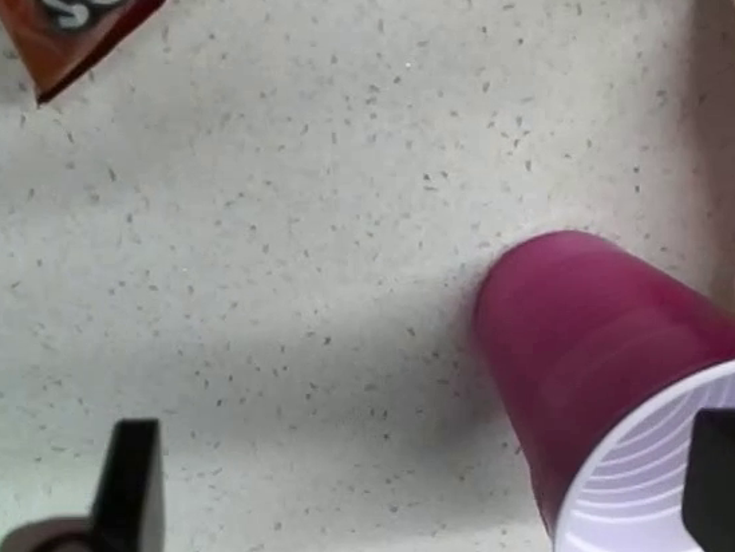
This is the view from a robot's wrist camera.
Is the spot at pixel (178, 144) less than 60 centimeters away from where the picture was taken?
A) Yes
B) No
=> A
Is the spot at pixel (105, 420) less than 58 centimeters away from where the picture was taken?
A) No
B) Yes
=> B
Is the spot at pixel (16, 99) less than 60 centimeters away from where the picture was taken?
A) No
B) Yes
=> B
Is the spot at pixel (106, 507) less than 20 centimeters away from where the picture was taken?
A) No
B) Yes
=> B
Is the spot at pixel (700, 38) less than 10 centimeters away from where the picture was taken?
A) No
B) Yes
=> A
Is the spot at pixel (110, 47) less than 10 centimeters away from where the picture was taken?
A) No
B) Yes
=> A
